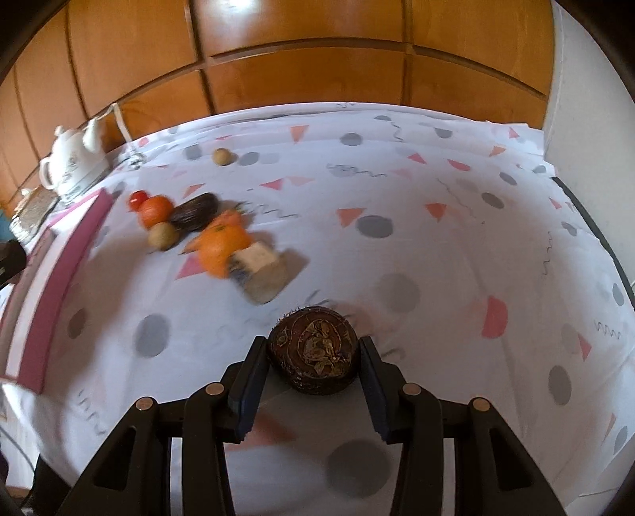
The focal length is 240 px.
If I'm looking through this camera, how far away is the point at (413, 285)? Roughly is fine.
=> 6 in.
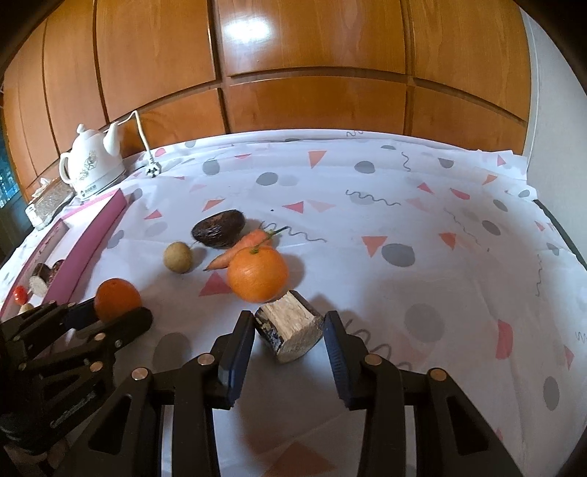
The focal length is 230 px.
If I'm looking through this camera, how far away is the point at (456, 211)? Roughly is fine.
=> 8 in.
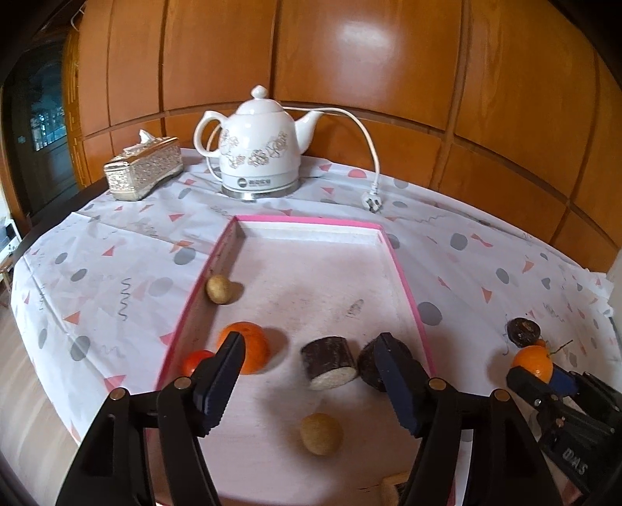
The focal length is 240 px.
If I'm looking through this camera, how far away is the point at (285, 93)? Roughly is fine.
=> 16 in.
